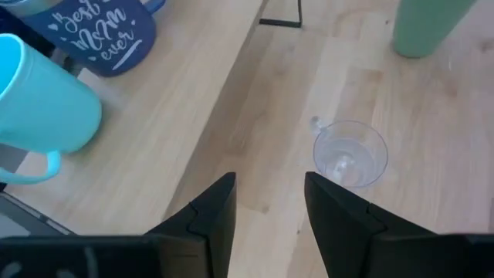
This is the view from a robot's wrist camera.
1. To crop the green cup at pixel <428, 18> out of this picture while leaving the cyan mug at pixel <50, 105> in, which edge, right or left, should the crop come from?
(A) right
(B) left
A
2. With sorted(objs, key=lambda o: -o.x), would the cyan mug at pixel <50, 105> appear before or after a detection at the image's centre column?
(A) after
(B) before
A
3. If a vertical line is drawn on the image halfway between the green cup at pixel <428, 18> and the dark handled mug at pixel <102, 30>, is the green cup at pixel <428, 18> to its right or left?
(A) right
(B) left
A
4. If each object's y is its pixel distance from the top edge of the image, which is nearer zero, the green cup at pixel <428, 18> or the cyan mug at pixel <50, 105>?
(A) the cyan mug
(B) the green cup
B
